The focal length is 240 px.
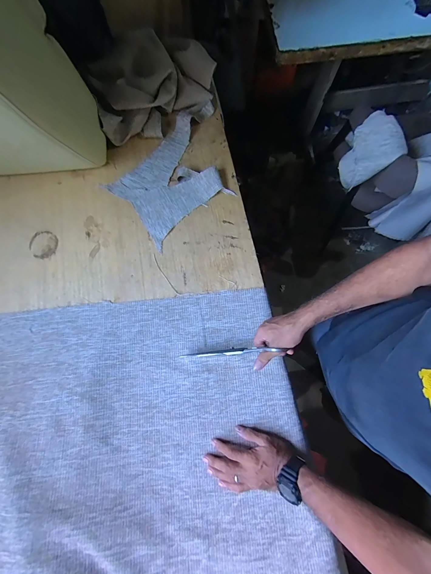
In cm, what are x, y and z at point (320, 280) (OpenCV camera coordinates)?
(59.2, -3.9, 136.1)

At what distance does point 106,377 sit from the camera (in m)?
0.545

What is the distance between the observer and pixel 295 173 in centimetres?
152.6

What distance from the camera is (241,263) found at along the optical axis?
608mm

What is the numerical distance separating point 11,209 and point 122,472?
0.715m

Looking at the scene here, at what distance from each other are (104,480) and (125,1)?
3.827 feet

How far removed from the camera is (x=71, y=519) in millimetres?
457

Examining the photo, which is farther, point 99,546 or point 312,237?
point 312,237

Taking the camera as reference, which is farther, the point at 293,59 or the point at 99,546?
the point at 293,59

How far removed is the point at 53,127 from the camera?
0.550m

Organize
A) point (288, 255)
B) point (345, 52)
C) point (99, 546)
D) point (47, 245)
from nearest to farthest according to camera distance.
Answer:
point (99, 546)
point (47, 245)
point (345, 52)
point (288, 255)

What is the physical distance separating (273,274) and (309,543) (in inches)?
43.61

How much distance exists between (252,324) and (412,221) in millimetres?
763

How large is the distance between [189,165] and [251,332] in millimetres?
496

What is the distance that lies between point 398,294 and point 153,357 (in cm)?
50.0

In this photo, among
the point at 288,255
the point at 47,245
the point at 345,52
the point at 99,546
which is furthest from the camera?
the point at 288,255

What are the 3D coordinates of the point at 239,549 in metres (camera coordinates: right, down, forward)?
(0.047, 0.511, 0.468)

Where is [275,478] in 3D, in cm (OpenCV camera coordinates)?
(11.6, 36.9, 46.2)

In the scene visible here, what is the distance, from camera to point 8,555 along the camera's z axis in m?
0.434

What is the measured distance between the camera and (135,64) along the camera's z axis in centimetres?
64.2

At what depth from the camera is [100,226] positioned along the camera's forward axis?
2.113 ft

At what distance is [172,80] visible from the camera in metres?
0.653
